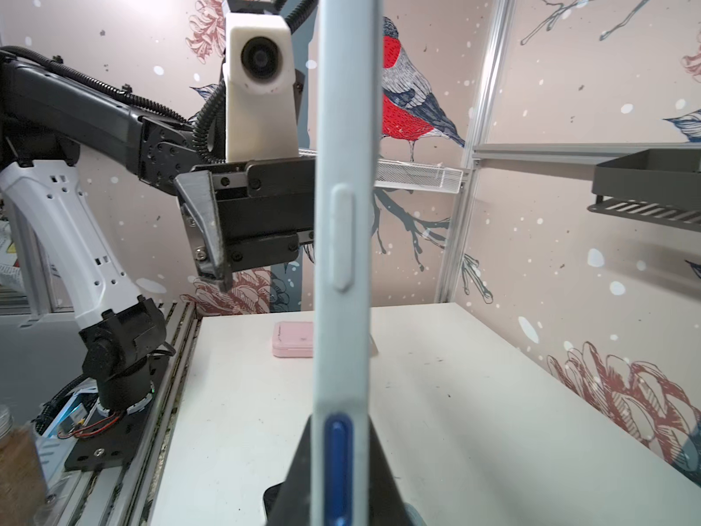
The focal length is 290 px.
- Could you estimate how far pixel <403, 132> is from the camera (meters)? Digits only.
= 0.773
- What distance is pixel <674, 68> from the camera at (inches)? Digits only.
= 18.8
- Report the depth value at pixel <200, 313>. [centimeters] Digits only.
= 75.0
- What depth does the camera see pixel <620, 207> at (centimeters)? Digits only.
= 43.4
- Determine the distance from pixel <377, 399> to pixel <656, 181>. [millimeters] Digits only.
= 466
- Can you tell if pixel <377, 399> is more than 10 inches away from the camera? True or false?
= true
